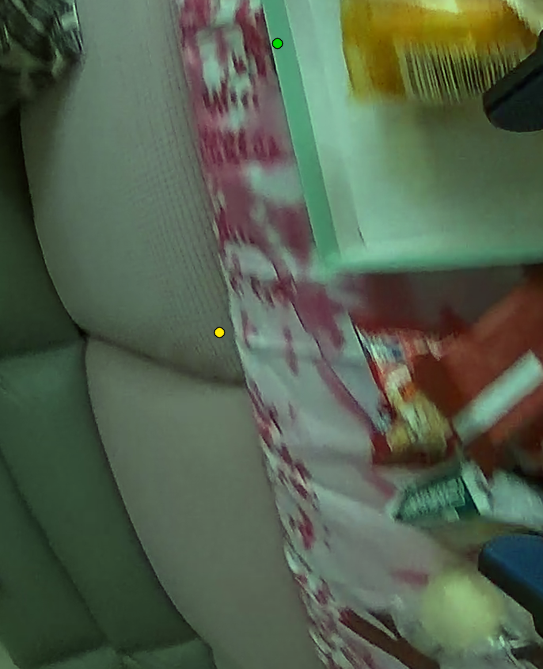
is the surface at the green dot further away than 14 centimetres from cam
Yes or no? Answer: Yes
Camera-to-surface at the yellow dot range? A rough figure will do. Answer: About 42 centimetres from the camera.
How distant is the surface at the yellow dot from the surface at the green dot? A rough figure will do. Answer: Roughly 26 centimetres.
